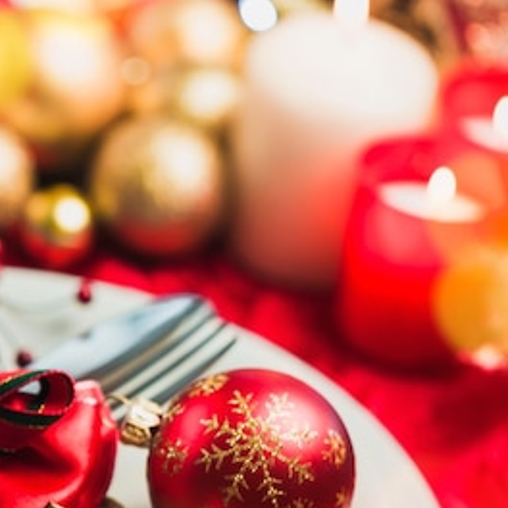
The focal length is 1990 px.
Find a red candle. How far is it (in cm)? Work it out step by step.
Position in the image: (403, 251)
Endpoints: (385, 362), (424, 137)
Apparent size = sqrt((424 - 385)^2 + (362 - 137)^2) = 228 px
True size: about 8.6 cm
Distance = focal length * true size / apparent size = 1990 * 8.6 / 228 = 75.1 cm
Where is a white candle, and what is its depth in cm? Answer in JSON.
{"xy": [318, 129], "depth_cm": 76.4}
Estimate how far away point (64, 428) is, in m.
0.584
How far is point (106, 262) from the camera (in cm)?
78.9
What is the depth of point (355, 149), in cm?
76.6
